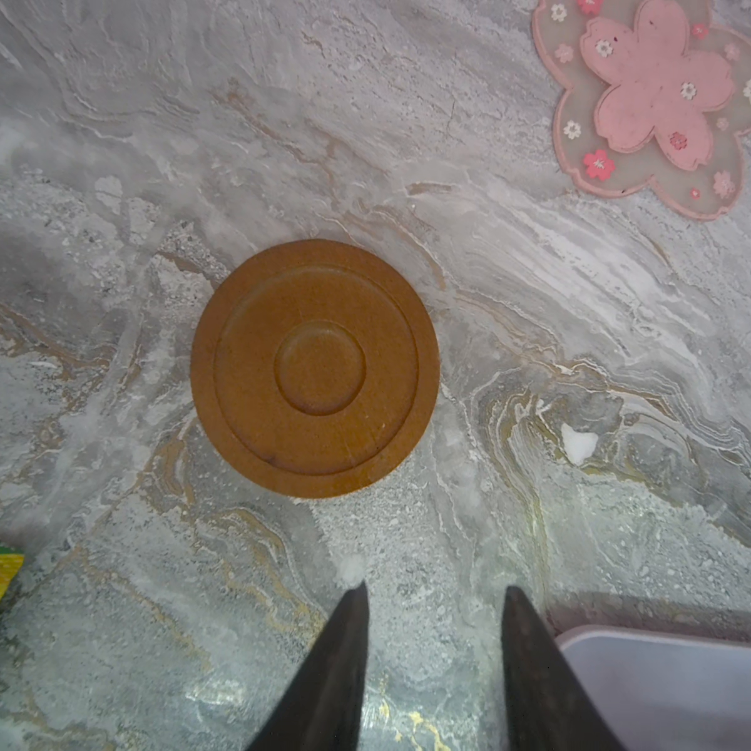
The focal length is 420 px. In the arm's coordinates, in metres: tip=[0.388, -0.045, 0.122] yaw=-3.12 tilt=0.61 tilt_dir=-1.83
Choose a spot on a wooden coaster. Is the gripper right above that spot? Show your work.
Wooden coaster: at (313, 367)
Spot straight below the gripper: (391, 509)
Gap right in the picture ≈ -0.037 m
Gap up in the picture ≈ 0.062 m
Picture right, in the arm's axes = (cos(yaw), sin(yaw)) = (cos(-3.12), sin(-3.12)) = (-1.000, -0.022)
Picture up, in the arm's axes = (-sin(yaw), cos(yaw)) = (0.022, -1.000)
Move = gap right · picture right + gap up · picture up = -0.037 · (-1.000, -0.022) + 0.062 · (0.022, -1.000) = (0.038, -0.061) m
Target = tip + move = (0.388, -0.045) + (0.038, -0.061) = (0.426, -0.106) m
Length of the move = √(0.038² + (-0.061)²) = 0.072 m
Lined up (within 0.02 m)? 0.072 ≥ 0.02, so no
